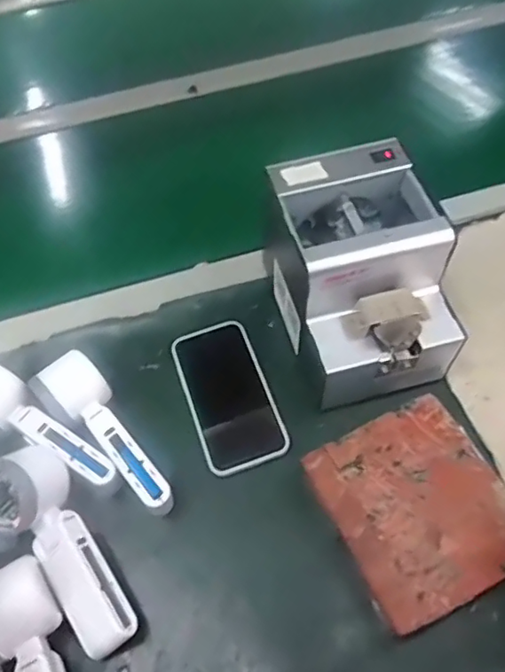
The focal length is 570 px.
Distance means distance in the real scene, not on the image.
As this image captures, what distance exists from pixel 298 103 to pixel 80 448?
65.4cm

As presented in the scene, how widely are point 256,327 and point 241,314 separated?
0.02 metres

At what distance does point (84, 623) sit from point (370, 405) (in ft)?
0.97

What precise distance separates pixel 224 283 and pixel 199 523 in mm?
255

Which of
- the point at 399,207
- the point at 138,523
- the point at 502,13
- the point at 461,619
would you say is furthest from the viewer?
the point at 502,13

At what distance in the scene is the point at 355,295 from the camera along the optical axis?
490 mm

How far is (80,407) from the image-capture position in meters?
0.49

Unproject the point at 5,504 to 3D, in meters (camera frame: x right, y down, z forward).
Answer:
(-0.187, 0.128, 0.432)

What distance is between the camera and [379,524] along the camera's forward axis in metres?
0.44

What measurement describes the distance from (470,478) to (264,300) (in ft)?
0.84

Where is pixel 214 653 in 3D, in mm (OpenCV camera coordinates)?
(-29, 237, 430)

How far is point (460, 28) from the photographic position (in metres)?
1.00

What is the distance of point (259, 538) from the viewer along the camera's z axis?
1.541 ft

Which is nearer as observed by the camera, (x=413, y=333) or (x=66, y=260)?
(x=413, y=333)

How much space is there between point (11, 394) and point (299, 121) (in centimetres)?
66.4

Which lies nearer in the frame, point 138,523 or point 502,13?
point 138,523

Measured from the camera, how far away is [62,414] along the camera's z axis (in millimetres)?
487

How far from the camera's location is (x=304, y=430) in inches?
20.14

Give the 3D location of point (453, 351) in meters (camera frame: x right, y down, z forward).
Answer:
(0.169, 0.013, 0.488)

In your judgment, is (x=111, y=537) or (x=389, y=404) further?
(x=389, y=404)

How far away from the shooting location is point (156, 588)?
45.3 centimetres

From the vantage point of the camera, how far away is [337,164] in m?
0.48

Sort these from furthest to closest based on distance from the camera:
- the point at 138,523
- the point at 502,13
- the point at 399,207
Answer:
the point at 502,13 > the point at 399,207 > the point at 138,523
